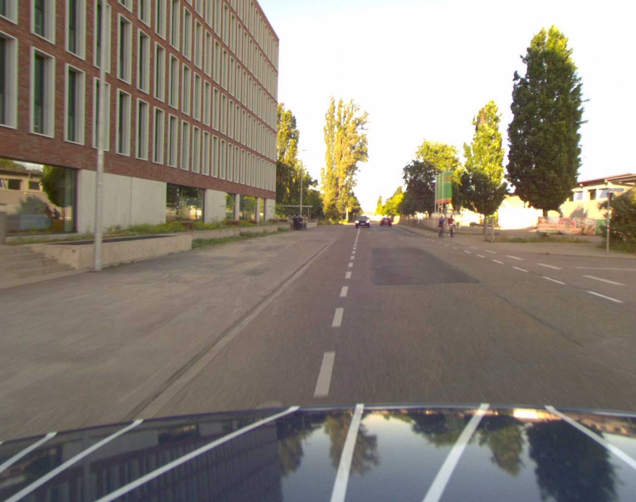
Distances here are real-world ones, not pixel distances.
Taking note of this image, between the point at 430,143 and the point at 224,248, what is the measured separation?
4077cm

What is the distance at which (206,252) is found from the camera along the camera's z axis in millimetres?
15879

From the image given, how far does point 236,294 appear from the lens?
26.4 feet

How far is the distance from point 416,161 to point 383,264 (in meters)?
41.3

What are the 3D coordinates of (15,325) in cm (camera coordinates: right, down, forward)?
(-440, 106, 615)

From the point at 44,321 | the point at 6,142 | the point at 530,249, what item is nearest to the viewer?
the point at 44,321

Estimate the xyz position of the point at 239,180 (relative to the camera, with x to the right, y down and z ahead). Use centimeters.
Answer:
(-632, -596, 3141)

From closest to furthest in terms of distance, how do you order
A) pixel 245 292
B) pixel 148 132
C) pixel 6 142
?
pixel 245 292, pixel 6 142, pixel 148 132

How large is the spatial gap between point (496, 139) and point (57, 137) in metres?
35.0

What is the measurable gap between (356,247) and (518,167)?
43.5ft

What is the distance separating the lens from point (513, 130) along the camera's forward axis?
74.7 ft

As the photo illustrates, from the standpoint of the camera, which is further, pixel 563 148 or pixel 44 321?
pixel 563 148

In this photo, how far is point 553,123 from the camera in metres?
21.6

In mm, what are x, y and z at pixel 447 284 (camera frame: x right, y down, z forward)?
(3046, 785, 8373)

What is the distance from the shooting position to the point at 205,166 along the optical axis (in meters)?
26.1

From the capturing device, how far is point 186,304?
7.32 metres

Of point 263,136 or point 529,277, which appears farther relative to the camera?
point 263,136

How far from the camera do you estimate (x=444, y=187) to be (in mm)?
40907

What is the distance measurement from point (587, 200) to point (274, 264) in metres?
49.1

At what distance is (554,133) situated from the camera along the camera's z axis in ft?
70.4

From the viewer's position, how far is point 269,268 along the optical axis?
463 inches

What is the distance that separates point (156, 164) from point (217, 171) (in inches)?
268

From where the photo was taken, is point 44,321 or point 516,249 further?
point 516,249
